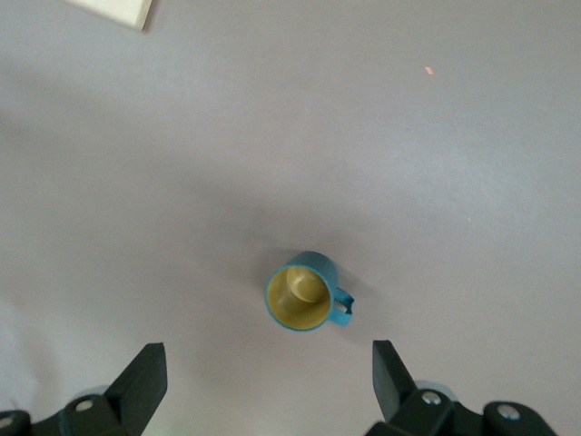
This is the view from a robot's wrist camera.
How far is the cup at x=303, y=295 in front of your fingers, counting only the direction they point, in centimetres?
31.4cm

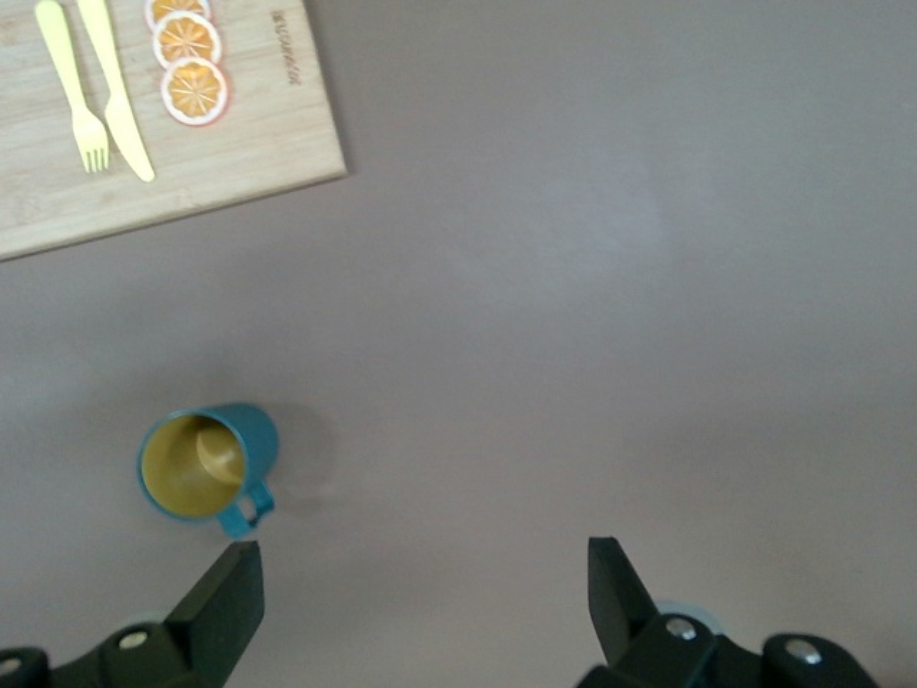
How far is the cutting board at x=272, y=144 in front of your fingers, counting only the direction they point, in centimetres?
34.7cm

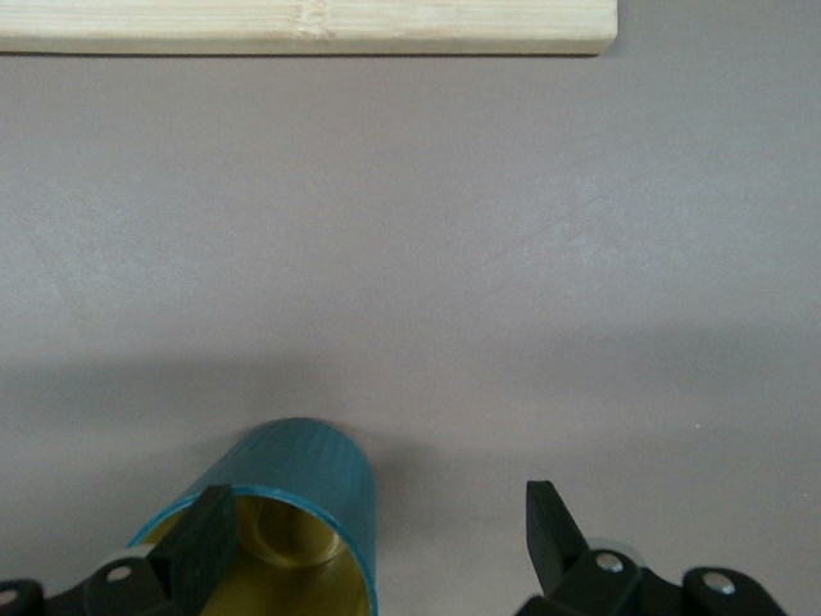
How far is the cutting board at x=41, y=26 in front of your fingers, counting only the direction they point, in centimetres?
7.0cm

